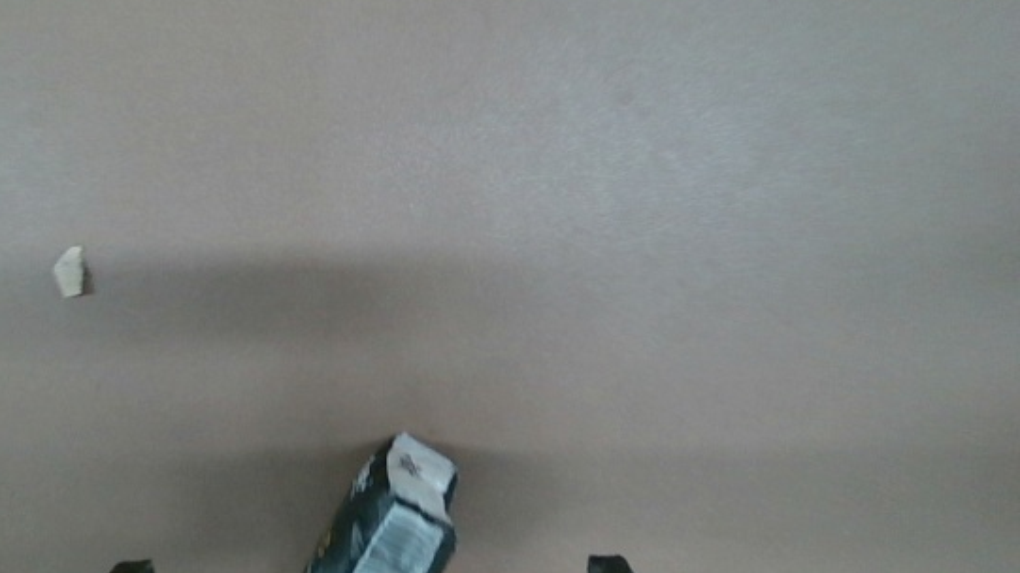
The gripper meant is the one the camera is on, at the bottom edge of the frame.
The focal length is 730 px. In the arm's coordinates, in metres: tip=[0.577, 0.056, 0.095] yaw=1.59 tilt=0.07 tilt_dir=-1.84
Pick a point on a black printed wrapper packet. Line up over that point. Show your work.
Black printed wrapper packet: at (385, 549)
Where the gripper would land: (396, 487)
Error right in the image ≈ -0.002 m
Error up in the image ≈ -0.014 m
Image right, in the arm's axes = (cos(yaw), sin(yaw)) = (cos(1.59), sin(1.59)) = (-0.019, 1.000)
Image up, in the arm's axes = (-sin(yaw), cos(yaw)) = (-1.000, -0.019)
Move = error right × image right + error up × image up = -0.002 × (-0.019, 1.000) + (-0.014) × (-1.000, -0.019) = (0.014, -0.002) m
Goal = tip + move = (0.577, 0.056) + (0.014, -0.002) = (0.591, 0.054) m
Length of the move = √(0.014² + (-0.002)²) = 0.014 m
Lined up before the move (within 0.02 m)? 0.014 < 0.02, so yes
